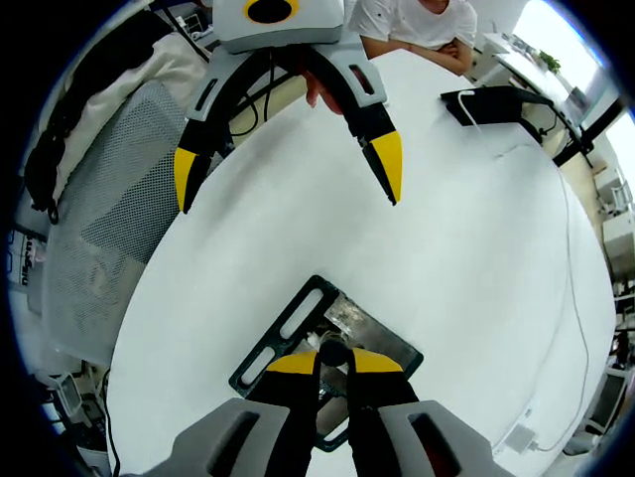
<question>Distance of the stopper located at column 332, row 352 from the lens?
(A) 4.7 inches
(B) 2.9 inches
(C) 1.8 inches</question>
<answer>A</answer>
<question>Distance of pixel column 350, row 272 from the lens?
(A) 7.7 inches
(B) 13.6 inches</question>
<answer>A</answer>
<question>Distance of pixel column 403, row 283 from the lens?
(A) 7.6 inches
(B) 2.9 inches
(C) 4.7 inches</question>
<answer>A</answer>
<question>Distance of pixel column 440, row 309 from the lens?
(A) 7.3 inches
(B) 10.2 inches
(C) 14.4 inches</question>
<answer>A</answer>
